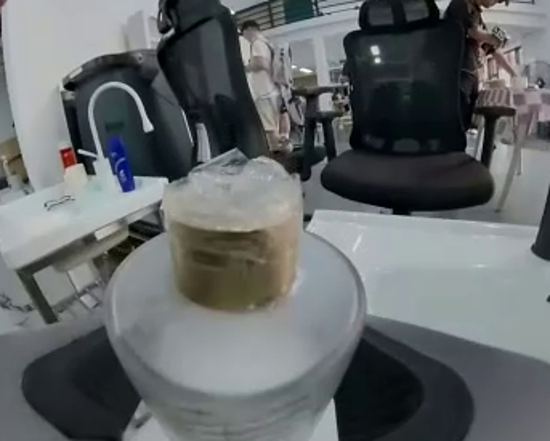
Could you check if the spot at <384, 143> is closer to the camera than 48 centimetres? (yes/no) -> No
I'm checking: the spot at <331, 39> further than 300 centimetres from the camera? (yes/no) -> Yes
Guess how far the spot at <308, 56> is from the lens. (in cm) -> 517.5 centimetres
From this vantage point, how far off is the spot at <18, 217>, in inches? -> 22.8 inches
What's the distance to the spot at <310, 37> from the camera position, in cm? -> 483.8 centimetres
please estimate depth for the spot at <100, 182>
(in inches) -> 28.8 inches
